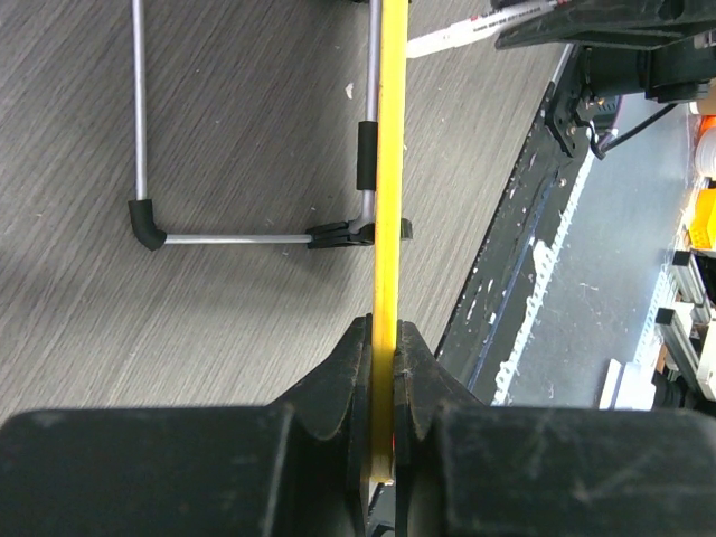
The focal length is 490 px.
In a re-render with exponential distance fog, which would show stronger contrast, the yellow strip at (389, 41) or the white marker at (484, 25)?
Answer:
the yellow strip
Should the gripper head left in the camera's view if it wants to get sideways closer to the white marker at (484, 25)?
Answer:
no
